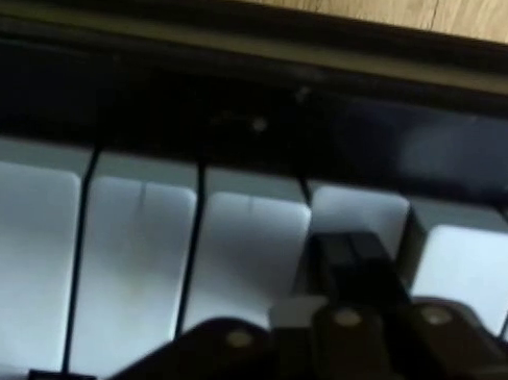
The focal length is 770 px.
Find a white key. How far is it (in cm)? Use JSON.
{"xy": [142, 188], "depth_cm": 15.5}
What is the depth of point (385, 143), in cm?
16.8
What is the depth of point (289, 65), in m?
0.17
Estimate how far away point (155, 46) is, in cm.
16.6
